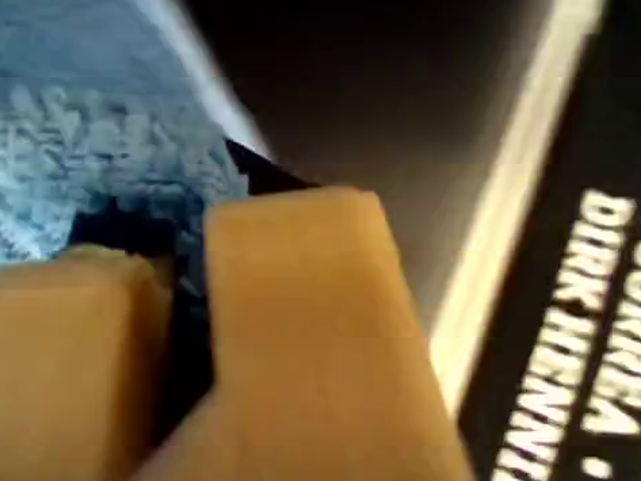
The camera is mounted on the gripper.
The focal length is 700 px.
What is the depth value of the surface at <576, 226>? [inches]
Looks like 22.0 in.

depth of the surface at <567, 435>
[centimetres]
That's 50.1 cm.

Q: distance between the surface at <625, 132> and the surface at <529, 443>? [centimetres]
They're about 26.5 cm apart.

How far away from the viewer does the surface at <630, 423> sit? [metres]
Approximately 0.494 m.

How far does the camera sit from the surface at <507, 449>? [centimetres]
About 50.8 cm.

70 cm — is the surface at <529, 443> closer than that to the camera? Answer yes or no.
Yes.

